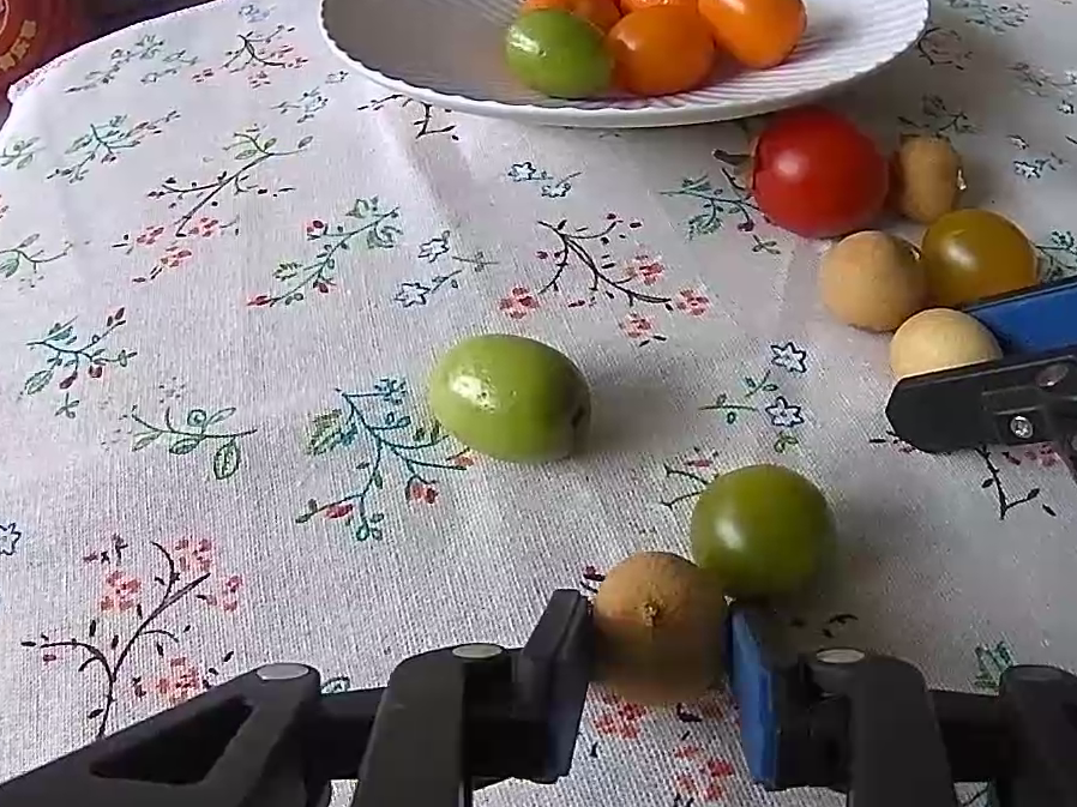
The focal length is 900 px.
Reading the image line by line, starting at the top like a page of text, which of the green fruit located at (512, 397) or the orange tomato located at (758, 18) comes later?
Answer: the green fruit
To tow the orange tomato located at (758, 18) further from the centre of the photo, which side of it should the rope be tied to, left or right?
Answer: right
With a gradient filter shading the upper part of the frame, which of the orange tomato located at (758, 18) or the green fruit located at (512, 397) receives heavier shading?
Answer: the orange tomato
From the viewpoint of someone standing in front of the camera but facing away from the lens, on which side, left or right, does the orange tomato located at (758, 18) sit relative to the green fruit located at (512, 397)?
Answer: right
